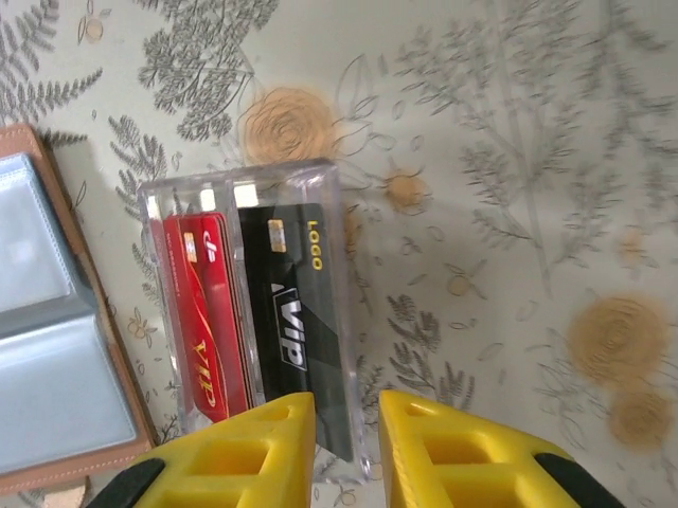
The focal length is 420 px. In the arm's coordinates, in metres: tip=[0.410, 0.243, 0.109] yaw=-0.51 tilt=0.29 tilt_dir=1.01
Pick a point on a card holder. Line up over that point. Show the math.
Card holder: pixel (74, 420)
Where the gripper would land: (344, 352)
Error right in the image: about -0.123 m
Error up in the image: about -0.051 m
Image right, in the arm's axes = (cos(yaw), sin(yaw)) = (cos(-0.51), sin(-0.51)) = (0.873, -0.488)
Image up, in the arm's axes = (-sin(yaw), cos(yaw)) = (0.488, 0.873)
Move = error right * image right + error up * image up = -0.123 * (0.873, -0.488) + (-0.051) * (0.488, 0.873) = (-0.132, 0.016) m
Target = tip + move = (0.410, 0.243) + (-0.132, 0.016) = (0.278, 0.259) m
Distance to move = sqrt((-0.132)^2 + 0.016^2) = 0.133 m
Already lined up (within 0.02 m)? 0.133 >= 0.02, so no
